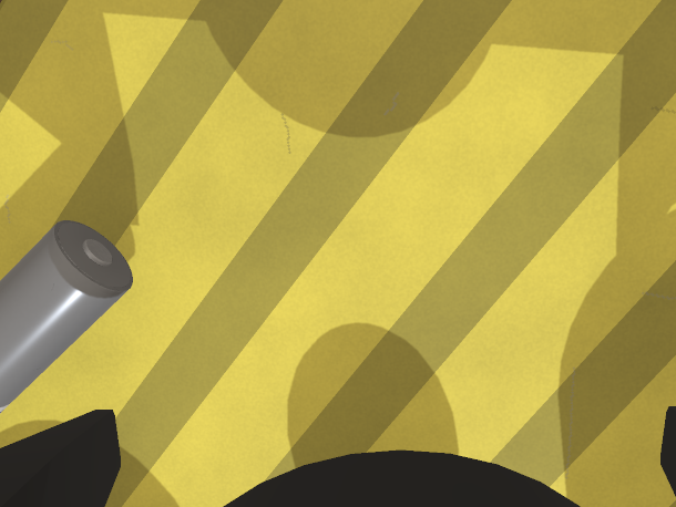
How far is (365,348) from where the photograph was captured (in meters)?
0.165

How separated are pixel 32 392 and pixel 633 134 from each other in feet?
0.508

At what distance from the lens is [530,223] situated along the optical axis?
0.507 feet

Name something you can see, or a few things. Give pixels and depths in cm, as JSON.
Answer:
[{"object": "battery", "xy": [37, 317], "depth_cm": 15.2}]

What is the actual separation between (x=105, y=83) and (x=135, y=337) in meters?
0.060

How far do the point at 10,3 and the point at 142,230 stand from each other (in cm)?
5.8

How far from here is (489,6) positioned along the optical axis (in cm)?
14.7

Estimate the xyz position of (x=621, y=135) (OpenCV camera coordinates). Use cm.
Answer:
(6.0, -2.5, 14.8)

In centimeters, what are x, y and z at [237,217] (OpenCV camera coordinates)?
(-2.3, -0.8, 16.3)

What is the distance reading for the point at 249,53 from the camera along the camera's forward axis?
156 millimetres

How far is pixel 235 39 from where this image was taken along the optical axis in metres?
0.156

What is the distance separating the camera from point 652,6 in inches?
5.63

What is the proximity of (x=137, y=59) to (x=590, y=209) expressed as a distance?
10.5cm

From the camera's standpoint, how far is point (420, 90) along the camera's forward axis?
0.152m

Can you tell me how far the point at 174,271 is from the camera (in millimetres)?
168
